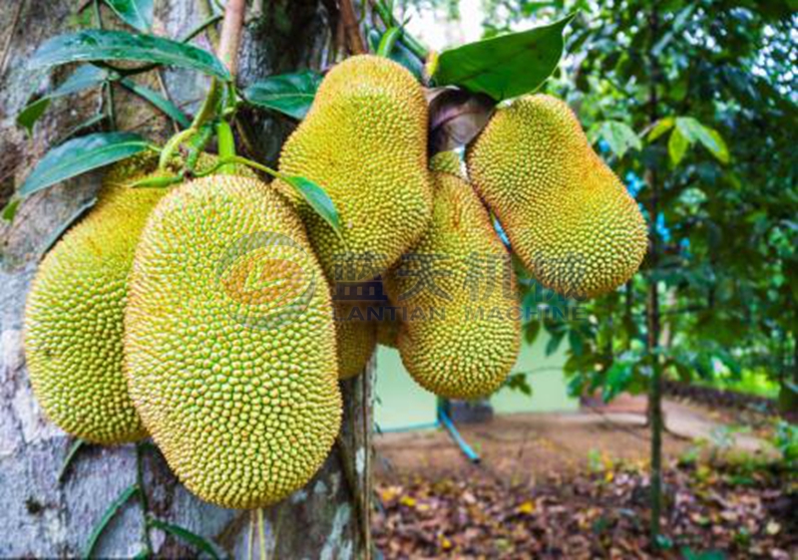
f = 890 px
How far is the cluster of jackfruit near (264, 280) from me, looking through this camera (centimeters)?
Roughly 103.6 centimeters.
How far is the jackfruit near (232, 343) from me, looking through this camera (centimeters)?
Roughly 97.6 centimeters.
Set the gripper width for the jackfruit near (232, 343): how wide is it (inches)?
It measures about 9.4 inches.
